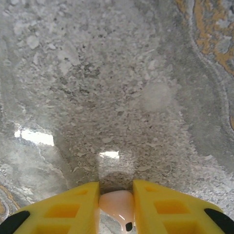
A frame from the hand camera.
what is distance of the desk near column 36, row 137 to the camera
About 0.079 m.
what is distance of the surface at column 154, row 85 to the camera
About 0.071 m.
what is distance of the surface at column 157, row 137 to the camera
About 0.081 m.
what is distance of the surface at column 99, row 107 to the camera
About 0.074 m.
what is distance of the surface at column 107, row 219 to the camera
About 0.102 m.
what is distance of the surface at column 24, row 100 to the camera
About 0.072 m.
